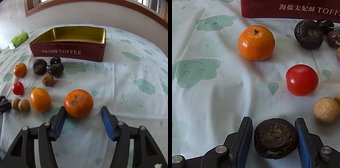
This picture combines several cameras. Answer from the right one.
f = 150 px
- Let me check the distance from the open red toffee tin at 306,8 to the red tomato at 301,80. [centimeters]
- Best guess: 13.7 centimeters.
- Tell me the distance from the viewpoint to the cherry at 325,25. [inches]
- Close to 7.5 inches.
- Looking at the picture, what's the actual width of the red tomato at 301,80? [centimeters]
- Somewhere near 3.1 centimeters.
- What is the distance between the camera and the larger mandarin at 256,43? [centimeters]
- Maybe 14.6 centimeters.
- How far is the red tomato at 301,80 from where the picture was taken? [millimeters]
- Roughly 130 millimeters.
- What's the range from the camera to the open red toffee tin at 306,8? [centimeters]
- Maybe 20.5 centimeters.
